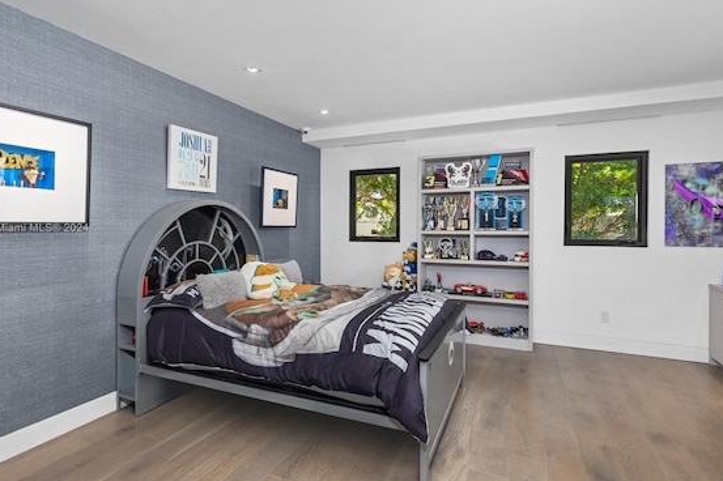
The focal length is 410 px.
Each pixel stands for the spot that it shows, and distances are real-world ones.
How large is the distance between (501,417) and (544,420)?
280 mm

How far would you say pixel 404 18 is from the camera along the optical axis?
8.04 ft

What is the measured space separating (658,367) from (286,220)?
12.9ft

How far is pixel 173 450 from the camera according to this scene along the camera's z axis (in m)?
2.43

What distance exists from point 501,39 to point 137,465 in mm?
3390

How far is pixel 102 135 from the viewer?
271 cm

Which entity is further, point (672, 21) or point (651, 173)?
point (651, 173)

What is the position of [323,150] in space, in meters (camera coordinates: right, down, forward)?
(-0.53, -1.24, 5.65)

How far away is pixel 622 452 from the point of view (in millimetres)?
2520

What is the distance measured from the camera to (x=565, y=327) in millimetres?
4651

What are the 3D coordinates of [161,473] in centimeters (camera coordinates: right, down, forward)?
(-107, 124, 219)

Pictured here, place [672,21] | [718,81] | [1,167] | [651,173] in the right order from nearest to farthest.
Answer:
[1,167]
[672,21]
[718,81]
[651,173]

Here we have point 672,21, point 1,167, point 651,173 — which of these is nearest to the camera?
point 1,167

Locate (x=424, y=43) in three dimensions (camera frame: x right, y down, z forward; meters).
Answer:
(0.42, -1.33, 2.79)

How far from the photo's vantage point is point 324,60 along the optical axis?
3.05 meters

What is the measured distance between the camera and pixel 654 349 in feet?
14.3

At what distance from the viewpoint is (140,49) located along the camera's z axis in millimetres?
2766

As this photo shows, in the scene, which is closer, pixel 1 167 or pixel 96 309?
pixel 1 167

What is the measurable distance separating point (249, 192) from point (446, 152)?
2.38 metres

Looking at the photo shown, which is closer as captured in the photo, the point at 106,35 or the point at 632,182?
the point at 106,35

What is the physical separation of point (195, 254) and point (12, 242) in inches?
52.8

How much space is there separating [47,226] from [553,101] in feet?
14.0

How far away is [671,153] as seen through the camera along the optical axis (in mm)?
4225
